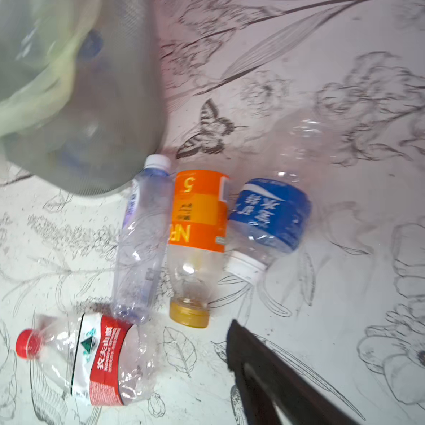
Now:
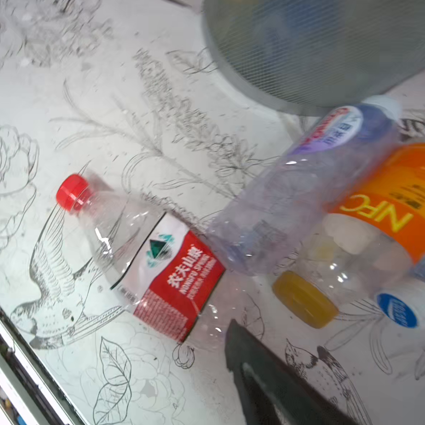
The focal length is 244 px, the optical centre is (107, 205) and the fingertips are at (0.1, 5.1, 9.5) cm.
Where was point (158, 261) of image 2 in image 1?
[91, 354]
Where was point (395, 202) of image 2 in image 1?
[180, 222]
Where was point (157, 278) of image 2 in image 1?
[92, 368]
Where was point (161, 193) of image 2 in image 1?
[83, 297]
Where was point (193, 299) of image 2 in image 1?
[111, 370]
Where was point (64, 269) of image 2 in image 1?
[55, 397]
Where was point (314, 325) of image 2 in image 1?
[201, 326]
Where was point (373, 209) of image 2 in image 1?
[174, 233]
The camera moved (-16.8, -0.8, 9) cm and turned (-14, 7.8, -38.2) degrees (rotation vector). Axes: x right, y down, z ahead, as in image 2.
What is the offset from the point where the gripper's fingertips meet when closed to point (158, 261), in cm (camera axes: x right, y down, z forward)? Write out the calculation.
Same point in image 1: (91, 354)
Lens distortion: small
With the camera's turn undone = (91, 354) rotated by (14, -7.8, 38.2) degrees = (-4, 241)
Parallax in x = -4 - 158 = -162 px
Pixels from centre = -4 - 107 = -111 px
Depth = (focal length × move right - pixels from centre × move ahead) / parallax = (244 × (-16.8) - (-111) × 9) / (-162) = (-4099.2 - (-999)) / (-162) = -3100.2 / (-162) = 19.1 cm
Right of the camera ≈ 3.9 cm
Down from the camera ≈ 4.1 cm
From the fingertips = (right, down, depth) - fingertips = (3.9, 4.1, 19.1) - (0.1, 5.1, 9.5) = (3.8, -1.0, 9.6) cm
Between the fingers? no
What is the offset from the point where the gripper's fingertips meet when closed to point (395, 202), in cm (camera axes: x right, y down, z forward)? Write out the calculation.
Same point in image 1: (180, 222)
Lens distortion: small
With the camera's turn undone = (180, 222) rotated by (14, -7.8, 38.2) degrees = (141, 196)
Parallax in x = 141 - 395 = -254 px
Pixels from centre = 141 - 107 = 34 px
Depth = (focal length × move right - pixels from centre × move ahead) / parallax = (244 × (-16.8) - 34 × 9) / (-254) = (-4099.2 - 306) / (-254) = -4405.2 / (-254) = 17.3 cm
Right of the camera = (x - centre x) × depth / focal length = (395 - 107) × 17.3 / 244 = 20.4 cm
Down from the camera = (y - centre y) × depth / focal length = (202 - 205) × 17.3 / 244 = -0.2 cm
From the fingertips = (right, down, depth) - fingertips = (20.4, -0.2, 17.3) - (0.1, 5.1, 9.5) = (20.3, -5.3, 7.8) cm
Between the fingers? no
